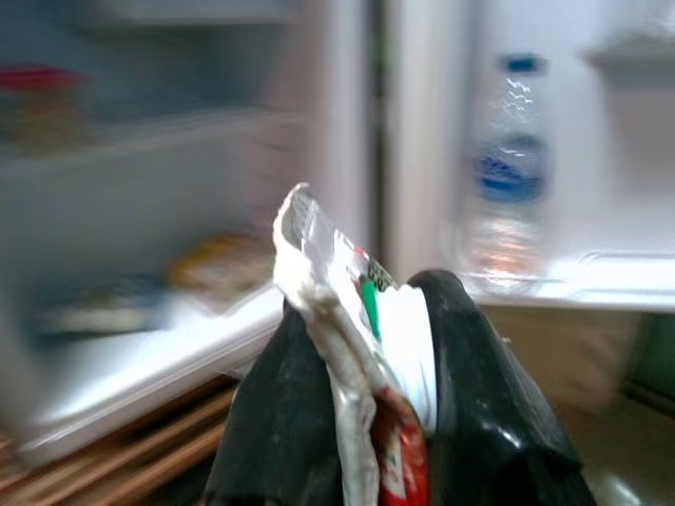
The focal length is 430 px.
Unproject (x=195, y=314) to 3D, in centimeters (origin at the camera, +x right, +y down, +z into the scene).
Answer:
(-14.3, 5.9, 41.9)

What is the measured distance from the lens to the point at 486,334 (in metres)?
0.07

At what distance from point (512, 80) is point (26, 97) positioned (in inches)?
15.85

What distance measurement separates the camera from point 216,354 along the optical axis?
0.38m

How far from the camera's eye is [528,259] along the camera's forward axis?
344mm

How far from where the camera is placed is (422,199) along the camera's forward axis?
0.43m

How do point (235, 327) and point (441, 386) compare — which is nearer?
point (441, 386)

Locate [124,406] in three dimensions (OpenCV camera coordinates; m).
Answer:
(-0.165, 0.116, 0.326)

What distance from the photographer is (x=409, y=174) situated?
16.67 inches

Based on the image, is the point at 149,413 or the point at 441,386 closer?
the point at 441,386

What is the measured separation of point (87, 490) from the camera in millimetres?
309

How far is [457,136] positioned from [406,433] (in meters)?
0.35

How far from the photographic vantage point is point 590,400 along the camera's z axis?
0.90 metres

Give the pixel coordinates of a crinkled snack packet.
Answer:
(348, 317)

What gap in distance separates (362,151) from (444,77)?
128 mm

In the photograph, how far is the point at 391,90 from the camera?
0.40 meters

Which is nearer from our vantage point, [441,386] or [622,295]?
[441,386]

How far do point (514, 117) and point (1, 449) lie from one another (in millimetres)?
422
